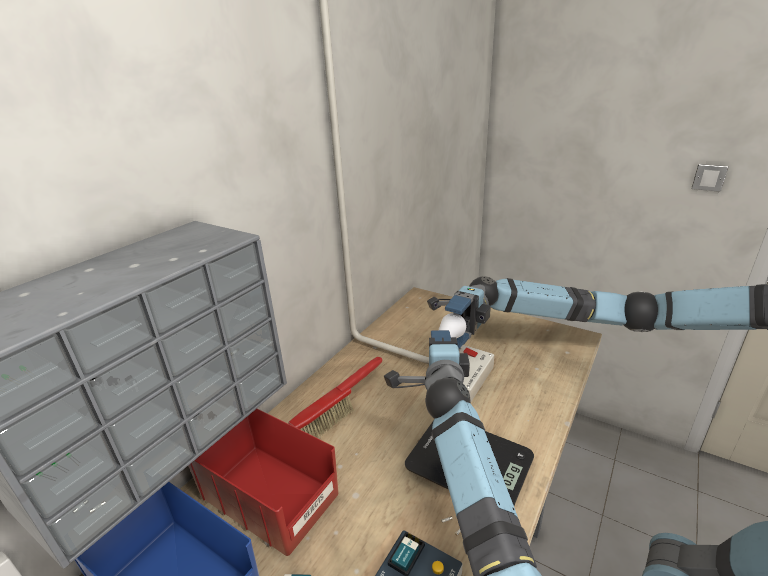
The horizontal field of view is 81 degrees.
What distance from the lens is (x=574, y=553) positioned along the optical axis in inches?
63.55

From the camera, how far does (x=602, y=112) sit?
1.624 m

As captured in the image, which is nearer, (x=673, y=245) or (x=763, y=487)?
(x=673, y=245)

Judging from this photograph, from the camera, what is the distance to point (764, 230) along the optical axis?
1.517 m

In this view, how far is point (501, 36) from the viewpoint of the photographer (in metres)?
1.696

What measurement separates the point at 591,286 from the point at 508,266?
0.363m

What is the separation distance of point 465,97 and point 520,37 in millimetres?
326

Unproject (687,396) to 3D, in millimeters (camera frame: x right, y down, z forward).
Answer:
(1279, 457, 1892)

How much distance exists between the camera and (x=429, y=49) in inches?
52.43

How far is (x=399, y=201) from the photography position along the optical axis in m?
1.378

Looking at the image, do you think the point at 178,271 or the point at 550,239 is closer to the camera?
the point at 178,271

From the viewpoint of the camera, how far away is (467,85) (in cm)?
160.9

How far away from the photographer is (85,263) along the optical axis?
0.636 metres

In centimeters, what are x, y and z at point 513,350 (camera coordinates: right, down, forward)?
(35.7, 17.3, 123.9)

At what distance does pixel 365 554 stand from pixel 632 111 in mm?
1620

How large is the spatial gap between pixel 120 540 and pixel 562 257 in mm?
1776

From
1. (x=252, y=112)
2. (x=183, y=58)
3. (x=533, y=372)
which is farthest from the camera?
(x=533, y=372)

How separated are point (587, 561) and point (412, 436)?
3.613 ft

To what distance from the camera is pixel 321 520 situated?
2.674 ft

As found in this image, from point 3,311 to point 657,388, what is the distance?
2203 mm

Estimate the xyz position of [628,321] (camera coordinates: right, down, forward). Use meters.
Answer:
(0.603, 0.083, 1.107)

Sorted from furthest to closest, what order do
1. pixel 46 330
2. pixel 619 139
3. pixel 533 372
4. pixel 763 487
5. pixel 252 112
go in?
pixel 763 487
pixel 619 139
pixel 533 372
pixel 252 112
pixel 46 330
